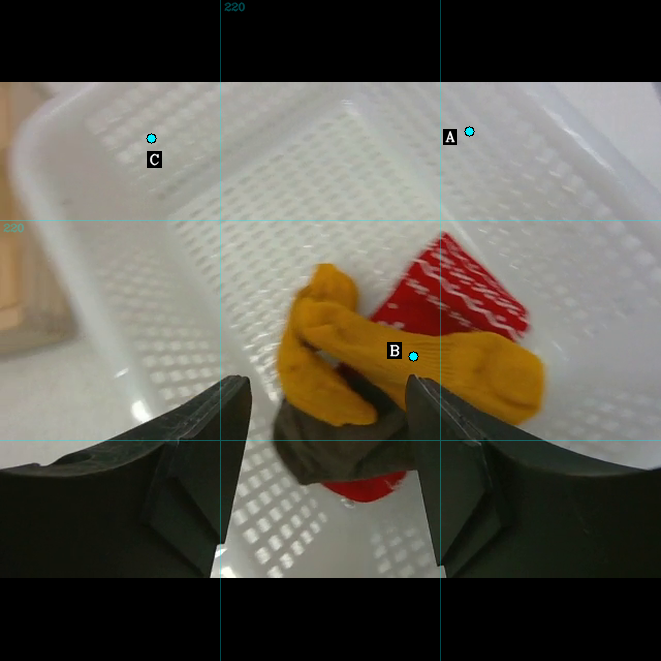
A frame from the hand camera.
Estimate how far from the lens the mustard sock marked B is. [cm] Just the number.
21.9
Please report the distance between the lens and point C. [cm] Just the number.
27.9
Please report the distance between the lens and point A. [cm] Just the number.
25.7
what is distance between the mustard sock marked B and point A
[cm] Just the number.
15.2
